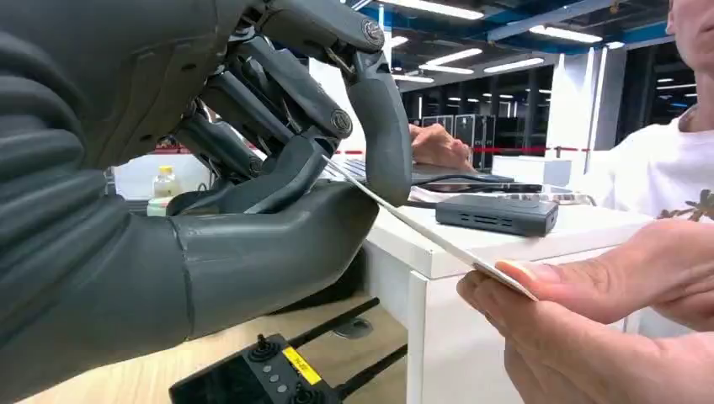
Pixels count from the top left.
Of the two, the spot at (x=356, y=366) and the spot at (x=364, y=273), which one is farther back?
The spot at (x=364, y=273) is more distant.
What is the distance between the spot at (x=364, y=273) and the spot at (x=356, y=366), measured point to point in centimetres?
Approximately 21.6cm.
